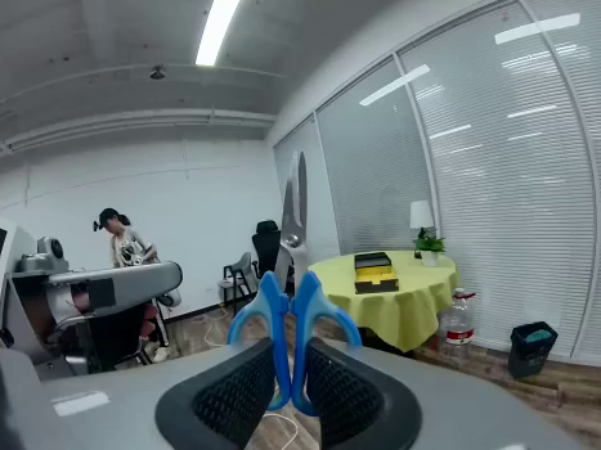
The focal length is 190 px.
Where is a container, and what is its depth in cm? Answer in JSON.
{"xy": [375, 271], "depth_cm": 102.1}
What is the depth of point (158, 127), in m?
2.375
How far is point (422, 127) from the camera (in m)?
1.201
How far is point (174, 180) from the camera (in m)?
2.510
